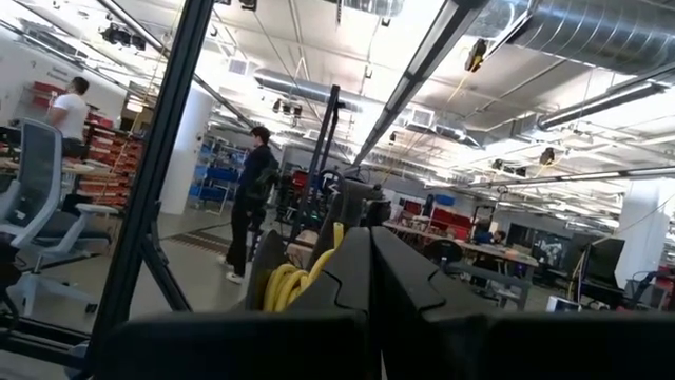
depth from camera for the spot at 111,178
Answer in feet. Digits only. 11.6
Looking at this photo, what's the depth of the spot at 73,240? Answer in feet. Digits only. 7.0
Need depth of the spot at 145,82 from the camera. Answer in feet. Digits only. 15.4
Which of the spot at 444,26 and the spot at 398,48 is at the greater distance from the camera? spot at 398,48
